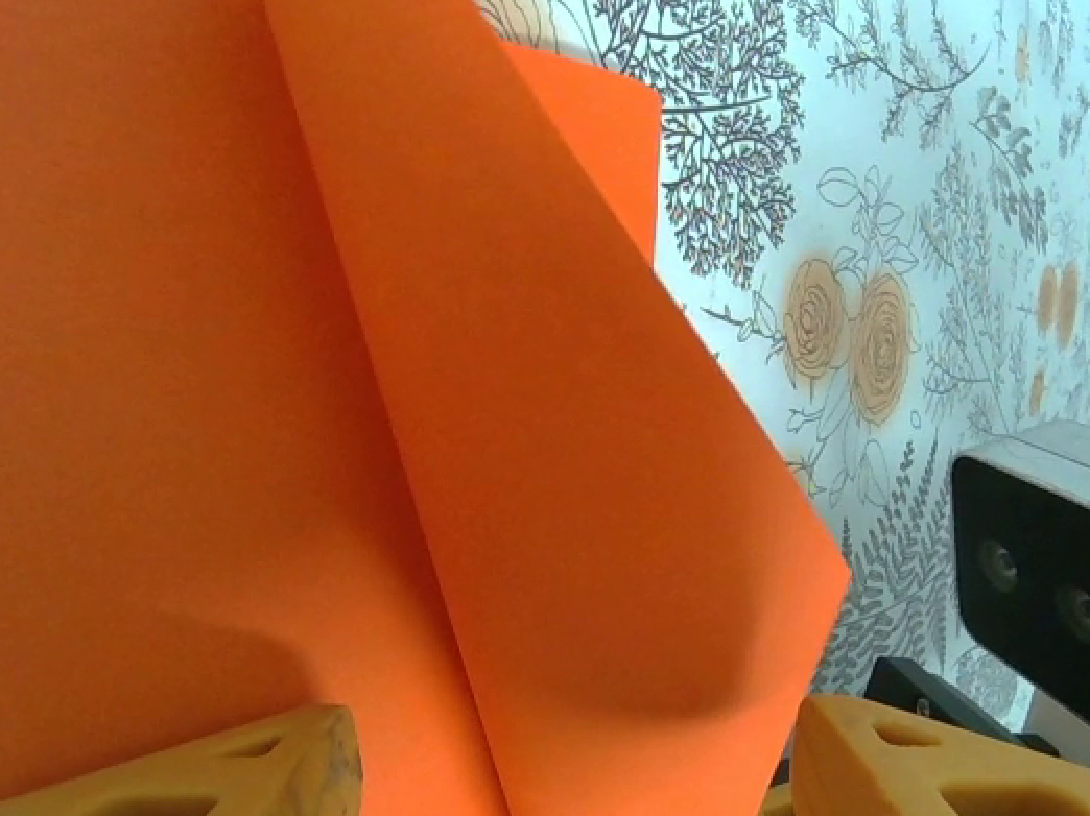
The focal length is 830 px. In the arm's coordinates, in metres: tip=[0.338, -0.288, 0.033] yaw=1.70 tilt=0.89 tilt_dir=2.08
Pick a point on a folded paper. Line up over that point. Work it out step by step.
Folded paper: pixel (318, 458)
Going straight down, the gripper lands at: (533, 722)
Error right in the image: about -0.016 m
Error up in the image: about 0.032 m
Image right, in the arm's axes = (cos(yaw), sin(yaw)) = (cos(1.70), sin(1.70)) = (-0.129, 0.992)
Image up, in the arm's axes = (-sin(yaw), cos(yaw)) = (-0.992, -0.129)
Move = error right * image right + error up * image up = -0.016 * (-0.129, 0.992) + 0.032 * (-0.992, -0.129) = (-0.030, -0.020) m
Target = tip + move = (0.338, -0.288) + (-0.030, -0.020) = (0.308, -0.308) m
Distance to move = sqrt((-0.030)^2 + (-0.020)^2) = 0.036 m
Lined up to begin with (within 0.02 m)? 0.036 >= 0.02, so no
